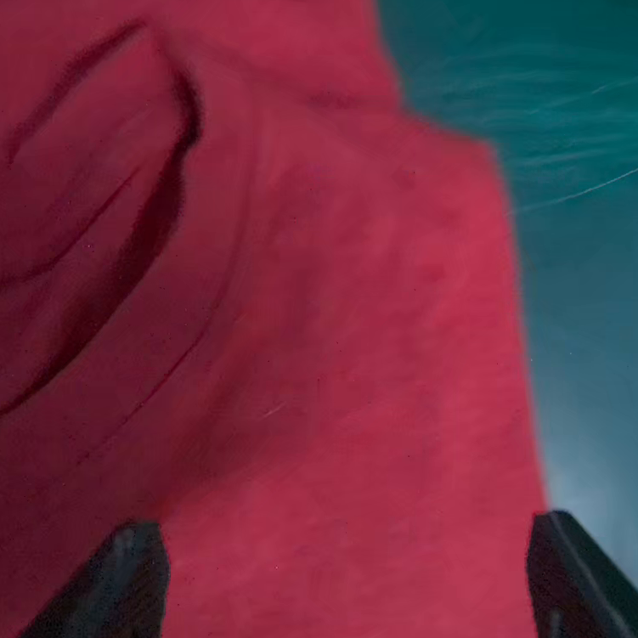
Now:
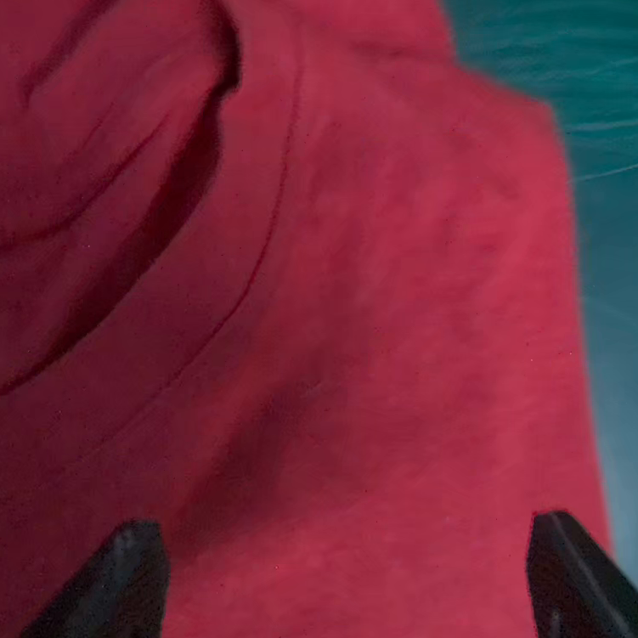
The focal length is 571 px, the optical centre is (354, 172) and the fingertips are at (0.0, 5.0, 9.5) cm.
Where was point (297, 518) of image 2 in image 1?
[261, 528]
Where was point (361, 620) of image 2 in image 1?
[321, 620]
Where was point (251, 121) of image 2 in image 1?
[213, 170]
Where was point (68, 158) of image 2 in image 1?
[49, 207]
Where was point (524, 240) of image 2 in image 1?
[467, 269]
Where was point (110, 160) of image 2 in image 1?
[87, 209]
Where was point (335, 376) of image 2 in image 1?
[293, 398]
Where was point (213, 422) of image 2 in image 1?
[181, 442]
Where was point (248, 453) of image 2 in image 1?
[215, 469]
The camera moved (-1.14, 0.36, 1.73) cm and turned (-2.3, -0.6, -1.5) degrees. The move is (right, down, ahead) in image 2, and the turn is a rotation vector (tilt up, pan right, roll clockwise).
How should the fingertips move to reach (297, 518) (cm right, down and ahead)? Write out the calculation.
Same point in image 1: (261, 528)
Lens distortion: small
With the camera's turn undone = (261, 528) rotated by (2.3, 0.6, 1.5) degrees = (260, 494)
Parallax in x = 260 − 297 = -37 px
Pixels from centre = 260 − 354 = -94 px
Depth = (focal length × move right − pixels from centre × move ahead) / parallax = (571 × (-1.14) − (-94) × 1.73) / (-37) = (-650.94 − (-162.62)) / (-37) = -488.32 / (-37) = 13.2 cm
Right of the camera ≈ -1.3 cm
Down from the camera ≈ 7.5 cm
From the fingertips = (right, down, depth) − fingertips = (-1.3, 7.5, 13.2) − (0.0, 5.0, 9.5) = (-1.3, 2.5, 3.7) cm
Would closing now pinch that exact spot? no
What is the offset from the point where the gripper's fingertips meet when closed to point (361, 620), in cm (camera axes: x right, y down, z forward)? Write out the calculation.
Same point in image 1: (321, 620)
Lens distortion: small
With the camera's turn undone = (321, 620) rotated by (2.3, 0.6, 1.5) degrees = (317, 583)
Parallax in x = 317 − 361 = -44 px
Pixels from centre = 317 − 354 = -37 px
Depth = (focal length × move right − pixels from centre × move ahead) / parallax = (571 × (-1.14) − (-37) × 1.73) / (-44) = (-650.94 − (-64.01)) / (-44) = -586.93 / (-44) = 13.3 cm
Right of the camera ≈ 0.2 cm
Down from the camera ≈ 9.8 cm
From the fingertips = (right, down, depth) − fingertips = (0.2, 9.8, 13.3) − (0.0, 5.0, 9.5) = (0.2, 4.8, 3.8) cm
Would closing now pinch that exact spot? no
